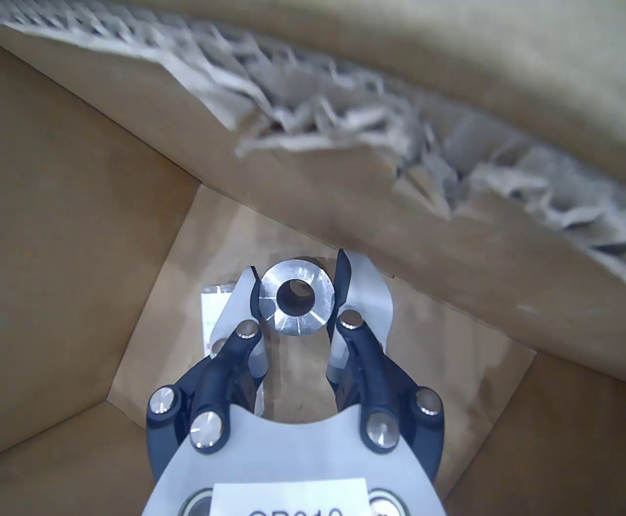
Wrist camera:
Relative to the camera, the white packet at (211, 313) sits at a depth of 0.161 meters.
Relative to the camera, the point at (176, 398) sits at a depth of 0.075 meters.
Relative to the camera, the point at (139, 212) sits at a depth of 0.164 meters.
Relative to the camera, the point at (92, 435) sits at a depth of 0.186 meters.
